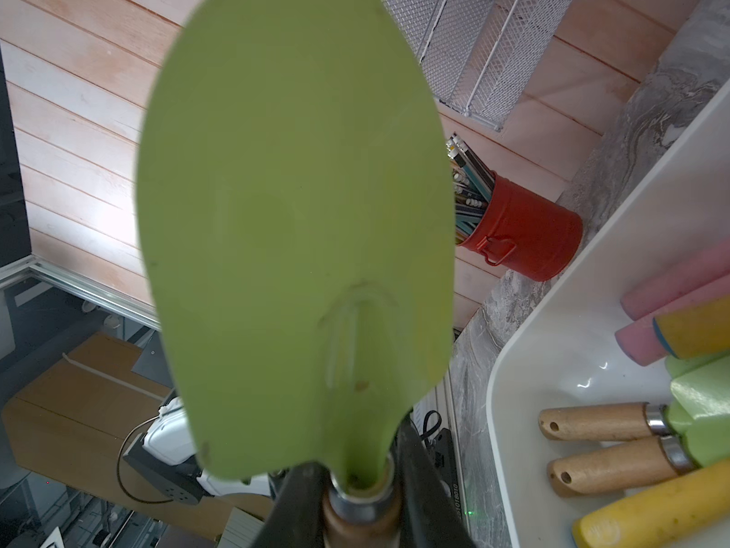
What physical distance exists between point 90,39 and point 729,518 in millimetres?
849

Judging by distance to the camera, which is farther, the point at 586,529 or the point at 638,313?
the point at 638,313

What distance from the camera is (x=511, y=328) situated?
40.0 cm

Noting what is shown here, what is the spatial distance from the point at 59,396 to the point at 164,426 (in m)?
2.48

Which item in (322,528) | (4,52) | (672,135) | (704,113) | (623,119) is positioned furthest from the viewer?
(4,52)

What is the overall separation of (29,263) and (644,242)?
107.8cm

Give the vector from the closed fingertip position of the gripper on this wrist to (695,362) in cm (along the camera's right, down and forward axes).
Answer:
(19.6, 0.0, 8.7)

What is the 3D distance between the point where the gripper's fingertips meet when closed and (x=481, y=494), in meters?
0.34

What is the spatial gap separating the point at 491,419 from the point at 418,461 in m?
0.23

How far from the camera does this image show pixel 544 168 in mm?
455

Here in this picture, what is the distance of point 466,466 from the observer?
393 millimetres

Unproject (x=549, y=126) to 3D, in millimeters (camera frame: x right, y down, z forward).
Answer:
(261, -195, 430)

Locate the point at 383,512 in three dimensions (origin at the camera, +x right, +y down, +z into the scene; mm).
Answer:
(4, 49, 68)

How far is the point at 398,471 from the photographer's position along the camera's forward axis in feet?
0.24

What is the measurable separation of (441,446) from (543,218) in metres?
0.31

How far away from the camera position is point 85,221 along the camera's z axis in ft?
2.13

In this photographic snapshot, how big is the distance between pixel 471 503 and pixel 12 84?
968 mm

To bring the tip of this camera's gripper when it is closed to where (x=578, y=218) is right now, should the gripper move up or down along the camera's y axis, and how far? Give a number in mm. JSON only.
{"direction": "up", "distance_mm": 109}

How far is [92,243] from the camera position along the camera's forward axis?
671mm

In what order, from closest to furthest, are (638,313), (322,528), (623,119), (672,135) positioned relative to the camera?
(322,528)
(638,313)
(672,135)
(623,119)

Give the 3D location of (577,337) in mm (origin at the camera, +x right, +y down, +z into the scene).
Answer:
(180, 50, 259)

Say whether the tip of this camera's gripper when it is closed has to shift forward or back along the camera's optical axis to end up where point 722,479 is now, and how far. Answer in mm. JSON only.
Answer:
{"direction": "forward", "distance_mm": 58}

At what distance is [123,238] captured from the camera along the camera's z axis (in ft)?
2.14

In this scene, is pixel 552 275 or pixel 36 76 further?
pixel 36 76

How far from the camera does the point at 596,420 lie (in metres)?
0.22

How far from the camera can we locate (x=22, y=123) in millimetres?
575

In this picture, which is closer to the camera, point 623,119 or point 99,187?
point 623,119
